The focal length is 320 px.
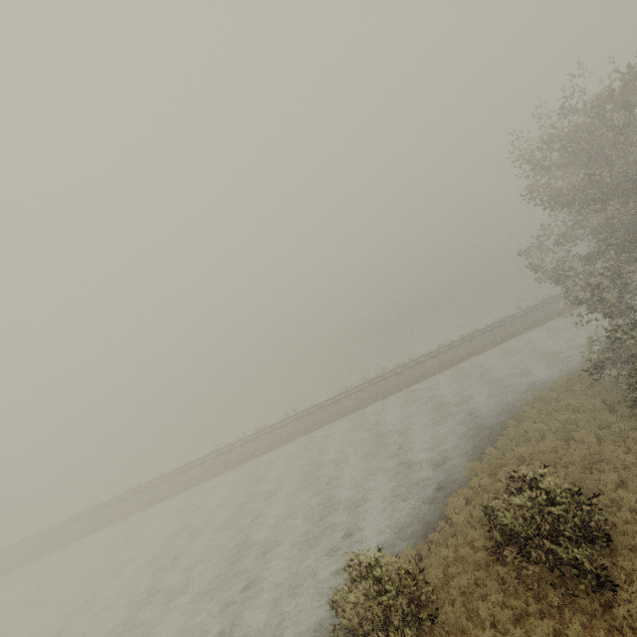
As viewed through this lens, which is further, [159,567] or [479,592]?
[159,567]

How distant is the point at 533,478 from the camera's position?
31.1ft

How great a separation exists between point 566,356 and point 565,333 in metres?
5.75

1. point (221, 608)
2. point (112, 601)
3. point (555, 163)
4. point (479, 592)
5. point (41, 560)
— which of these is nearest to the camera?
point (479, 592)

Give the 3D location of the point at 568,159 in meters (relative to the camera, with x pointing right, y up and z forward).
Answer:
(11.86, 7.52, 15.09)

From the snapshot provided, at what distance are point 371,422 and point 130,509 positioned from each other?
875 inches

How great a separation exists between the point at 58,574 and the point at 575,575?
107 feet

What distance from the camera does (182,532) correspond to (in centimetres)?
2180

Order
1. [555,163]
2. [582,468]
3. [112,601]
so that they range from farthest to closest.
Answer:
[112,601] > [555,163] > [582,468]

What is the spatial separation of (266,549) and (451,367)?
2235 cm

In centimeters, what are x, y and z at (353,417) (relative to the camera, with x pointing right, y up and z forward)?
(322, -902, 2900)

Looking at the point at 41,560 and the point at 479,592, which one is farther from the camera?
the point at 41,560

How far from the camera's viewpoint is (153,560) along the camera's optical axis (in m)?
20.0

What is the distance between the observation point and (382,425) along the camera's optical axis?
82.2 ft

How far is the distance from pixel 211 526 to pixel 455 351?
86.8ft

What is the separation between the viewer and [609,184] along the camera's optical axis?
41.3ft

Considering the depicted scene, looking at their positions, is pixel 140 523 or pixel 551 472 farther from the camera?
pixel 140 523

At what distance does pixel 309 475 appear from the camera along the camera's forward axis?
2234cm

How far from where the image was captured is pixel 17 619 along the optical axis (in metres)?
20.1
